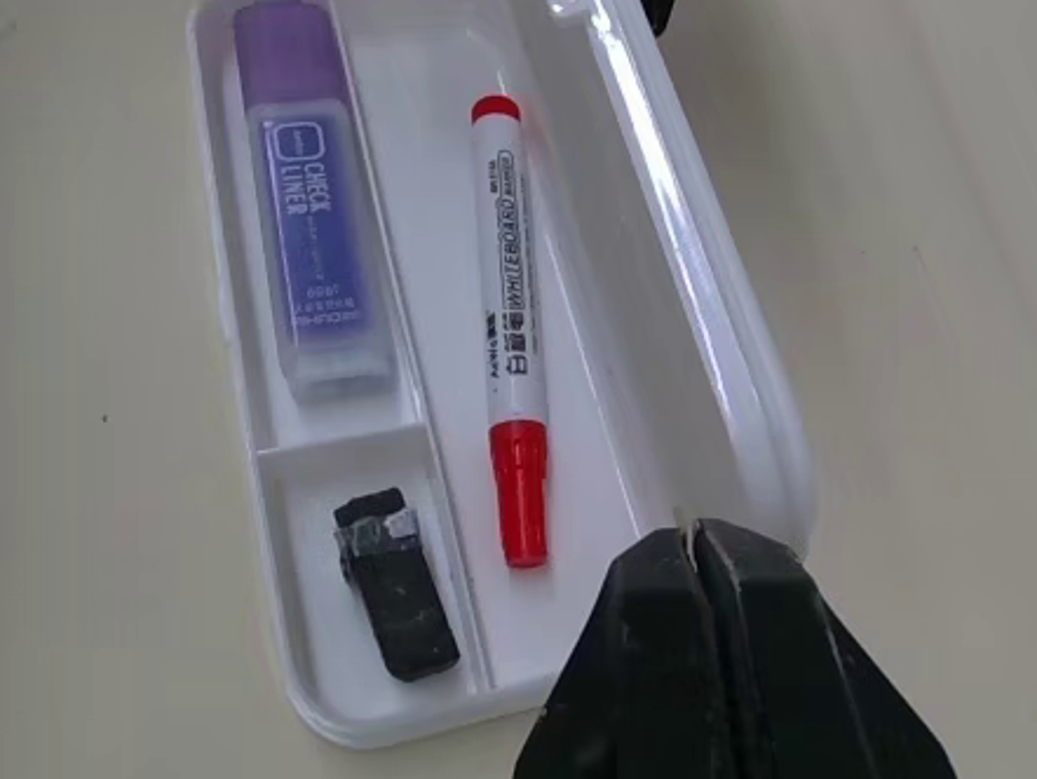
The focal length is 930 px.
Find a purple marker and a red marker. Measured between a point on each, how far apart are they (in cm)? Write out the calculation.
Purple marker: at (296, 95), depth ≈ 23.5 cm
Red marker: at (510, 301), depth ≈ 22.6 cm
Difference across the image ≈ 7.8 cm
Depth difference = 23.5 − 22.6 = 0.9 cm
Total distance = √(difference across the image² + depth difference²) = √(7.8² + 0.9²) = 7.9 cm
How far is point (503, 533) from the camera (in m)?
0.212
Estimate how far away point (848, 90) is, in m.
0.294
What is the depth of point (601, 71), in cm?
13.9
